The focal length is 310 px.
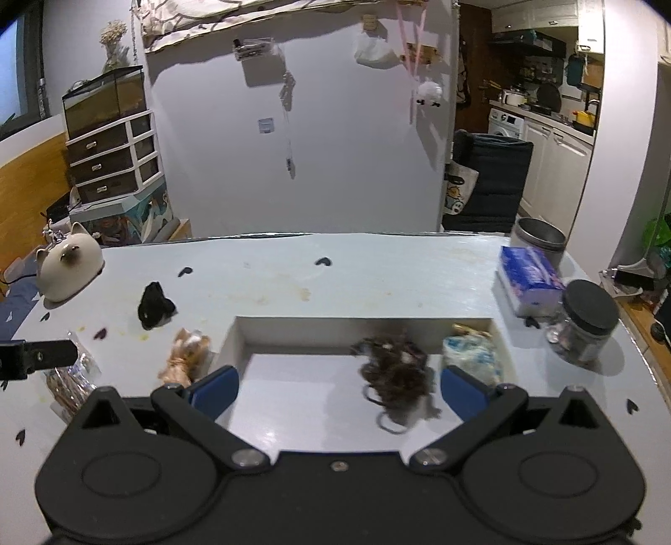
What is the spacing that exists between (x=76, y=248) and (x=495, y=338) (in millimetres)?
757

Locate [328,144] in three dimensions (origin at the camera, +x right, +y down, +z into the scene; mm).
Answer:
(-50, -533, 1050)

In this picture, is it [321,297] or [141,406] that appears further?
[321,297]

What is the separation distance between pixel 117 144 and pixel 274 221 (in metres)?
0.72

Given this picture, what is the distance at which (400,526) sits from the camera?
0.04 m

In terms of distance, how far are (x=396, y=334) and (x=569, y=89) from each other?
114.38 inches

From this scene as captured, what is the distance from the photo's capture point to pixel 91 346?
0.38 m

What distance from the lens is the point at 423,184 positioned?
1.14 metres

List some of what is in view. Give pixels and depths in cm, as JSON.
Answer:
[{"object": "white box", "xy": [235, 340], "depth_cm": 35.7}, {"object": "pale tabletop", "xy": [377, 268], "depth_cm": 51.7}, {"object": "dark brown scrunchie", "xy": [396, 372], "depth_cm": 29.3}]

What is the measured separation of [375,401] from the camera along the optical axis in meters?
0.32

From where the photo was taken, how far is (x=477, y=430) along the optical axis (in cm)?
6.4

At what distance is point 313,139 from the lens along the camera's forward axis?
1.04 m

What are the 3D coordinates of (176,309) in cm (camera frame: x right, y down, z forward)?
(-26.4, 2.9, 44.7)

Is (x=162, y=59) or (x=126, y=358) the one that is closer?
(x=126, y=358)

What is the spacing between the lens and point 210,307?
0.45 m

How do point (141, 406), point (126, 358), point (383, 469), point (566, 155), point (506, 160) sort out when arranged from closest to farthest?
point (383, 469), point (141, 406), point (126, 358), point (506, 160), point (566, 155)

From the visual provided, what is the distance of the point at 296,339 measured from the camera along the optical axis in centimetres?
37.7

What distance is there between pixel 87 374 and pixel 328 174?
3.367 ft
